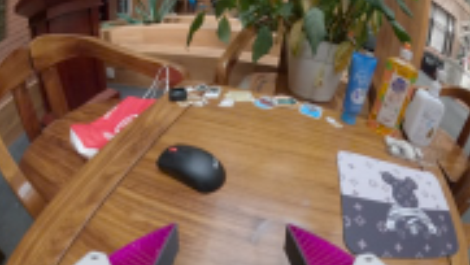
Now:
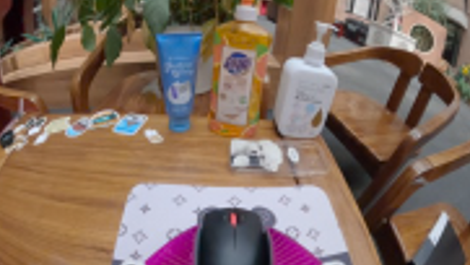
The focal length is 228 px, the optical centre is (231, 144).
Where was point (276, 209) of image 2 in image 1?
[416, 180]
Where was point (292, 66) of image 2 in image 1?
[422, 94]
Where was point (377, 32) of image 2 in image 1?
[451, 69]
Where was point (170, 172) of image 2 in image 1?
[355, 148]
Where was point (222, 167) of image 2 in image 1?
[382, 151]
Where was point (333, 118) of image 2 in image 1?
hidden
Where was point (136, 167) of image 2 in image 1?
[332, 140]
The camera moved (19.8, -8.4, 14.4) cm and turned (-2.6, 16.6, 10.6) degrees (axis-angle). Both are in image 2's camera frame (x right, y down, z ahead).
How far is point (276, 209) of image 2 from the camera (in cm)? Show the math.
Match in image 1: (416, 180)
Lens distortion: too large to triangulate
Estimated depth ≈ 26.5 cm
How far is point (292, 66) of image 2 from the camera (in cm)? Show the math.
Match in image 1: (422, 94)
Lens distortion: too large to triangulate
Estimated depth ≈ 32.3 cm
